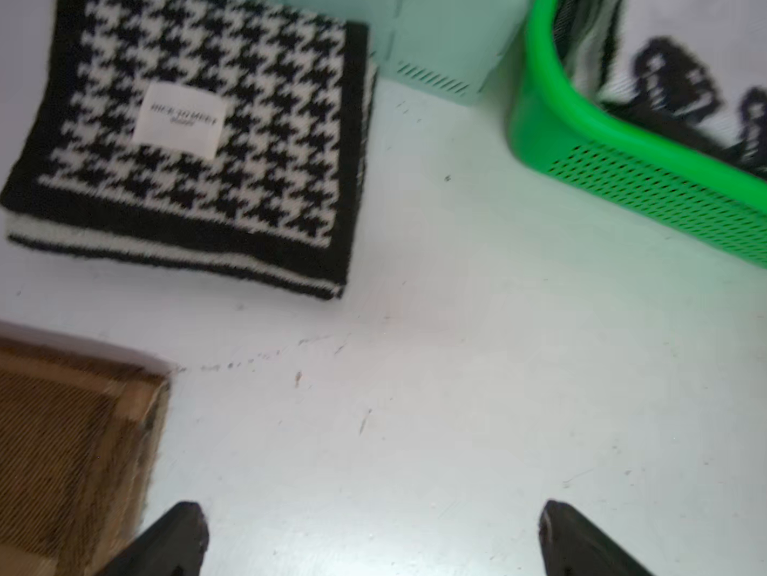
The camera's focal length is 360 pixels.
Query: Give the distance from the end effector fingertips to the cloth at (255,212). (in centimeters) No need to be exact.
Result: Distance is 19 centimetres.
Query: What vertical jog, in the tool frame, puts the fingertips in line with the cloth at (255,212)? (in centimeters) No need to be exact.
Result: Shift 4 centimetres up.
